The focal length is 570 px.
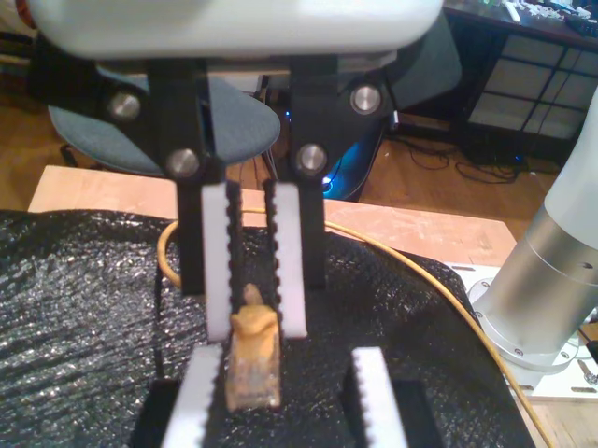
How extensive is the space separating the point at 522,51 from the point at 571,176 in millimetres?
1738

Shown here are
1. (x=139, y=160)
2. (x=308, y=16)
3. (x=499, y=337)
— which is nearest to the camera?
(x=308, y=16)

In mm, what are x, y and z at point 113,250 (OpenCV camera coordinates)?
(-141, 17, 434)

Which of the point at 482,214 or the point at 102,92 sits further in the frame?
the point at 482,214

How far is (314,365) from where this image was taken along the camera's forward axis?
399 mm

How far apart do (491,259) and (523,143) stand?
5.894 ft

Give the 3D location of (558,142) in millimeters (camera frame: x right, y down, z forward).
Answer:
(1030, -343, 2293)

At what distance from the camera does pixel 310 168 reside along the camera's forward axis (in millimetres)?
131

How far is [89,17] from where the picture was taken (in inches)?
4.10

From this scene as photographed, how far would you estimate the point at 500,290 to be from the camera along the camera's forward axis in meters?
0.540

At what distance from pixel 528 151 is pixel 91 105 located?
94.46 inches

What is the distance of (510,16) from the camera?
1470mm

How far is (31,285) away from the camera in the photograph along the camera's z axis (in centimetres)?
39.3

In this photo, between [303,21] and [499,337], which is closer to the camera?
[303,21]

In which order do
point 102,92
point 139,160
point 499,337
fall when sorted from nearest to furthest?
1. point 102,92
2. point 499,337
3. point 139,160

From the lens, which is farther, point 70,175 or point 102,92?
point 70,175

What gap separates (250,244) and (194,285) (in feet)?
1.110

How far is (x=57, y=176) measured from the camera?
1.973ft

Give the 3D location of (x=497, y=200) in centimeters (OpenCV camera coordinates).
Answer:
(69.6, -9.9, 202.1)

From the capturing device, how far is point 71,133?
1.039 metres

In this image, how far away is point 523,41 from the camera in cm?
198.2

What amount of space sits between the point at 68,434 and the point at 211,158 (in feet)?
0.859

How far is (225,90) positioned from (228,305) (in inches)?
49.33
